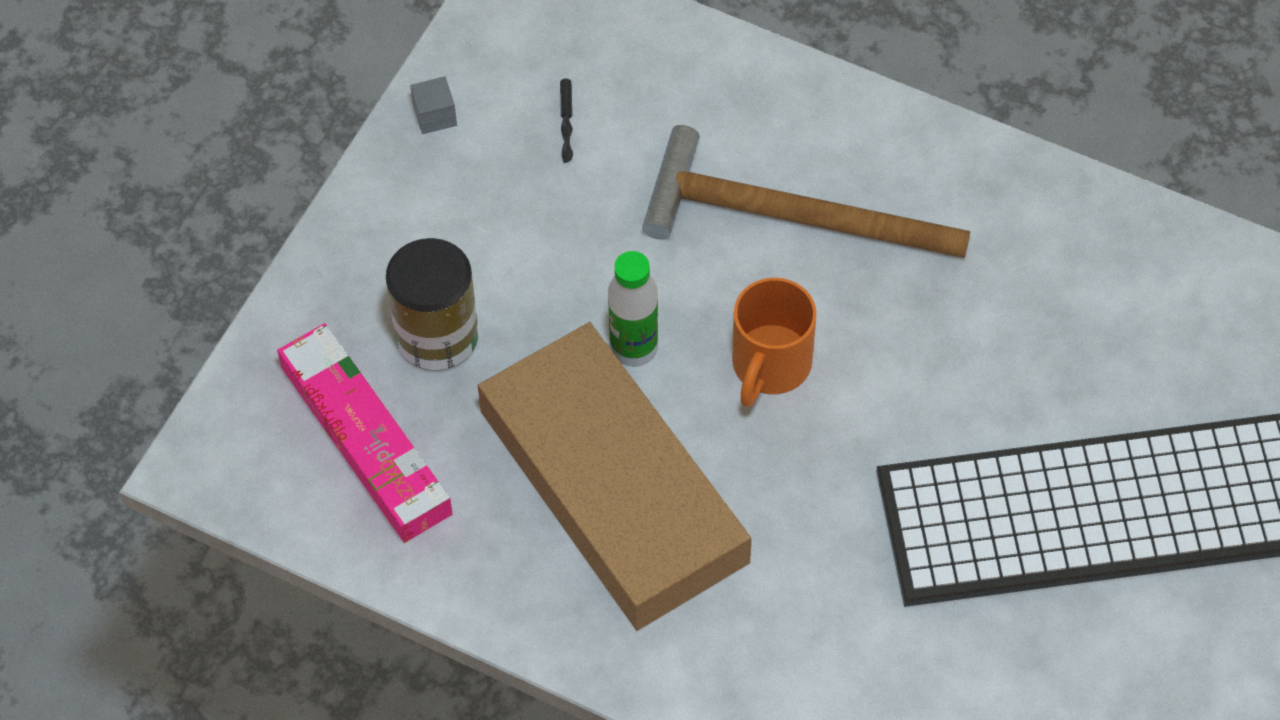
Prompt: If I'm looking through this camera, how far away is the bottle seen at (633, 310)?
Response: 2.42 m

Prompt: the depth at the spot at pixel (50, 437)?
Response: 3.23 m

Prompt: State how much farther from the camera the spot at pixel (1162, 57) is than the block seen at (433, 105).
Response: 0.88 m

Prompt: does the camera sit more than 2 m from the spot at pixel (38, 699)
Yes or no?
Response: yes

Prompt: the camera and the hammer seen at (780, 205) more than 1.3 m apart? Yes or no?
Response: yes

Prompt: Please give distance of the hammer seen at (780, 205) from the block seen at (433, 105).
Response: 0.33 m

